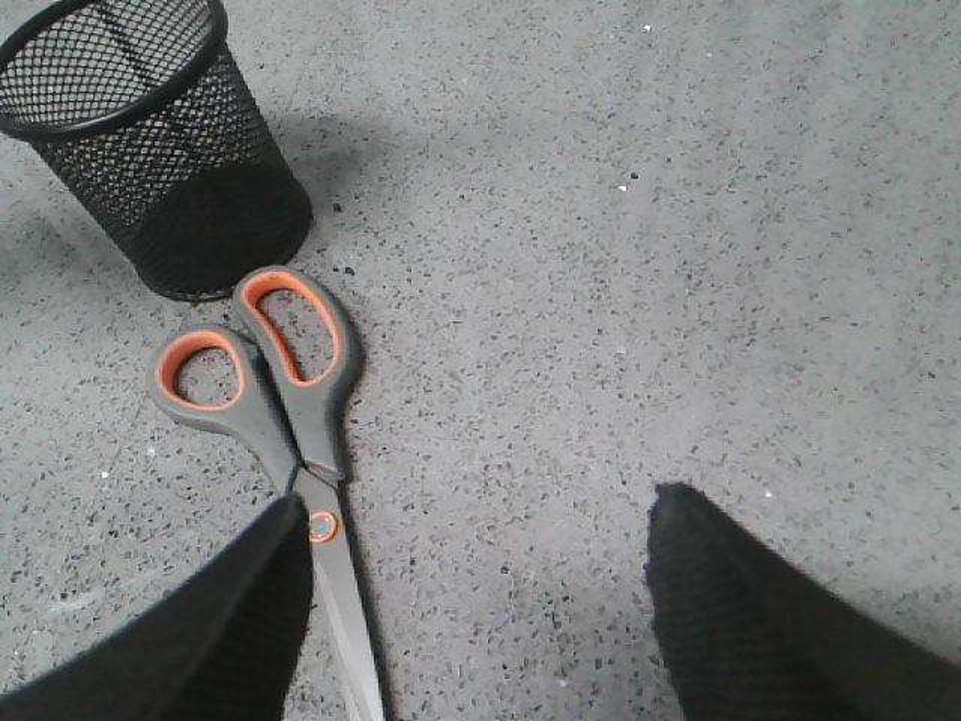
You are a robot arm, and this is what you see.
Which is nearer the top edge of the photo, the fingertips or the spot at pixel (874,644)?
the fingertips
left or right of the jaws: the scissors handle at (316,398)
left
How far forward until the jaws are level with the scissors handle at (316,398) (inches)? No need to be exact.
approx. 6 in
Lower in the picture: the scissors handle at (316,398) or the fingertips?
the fingertips
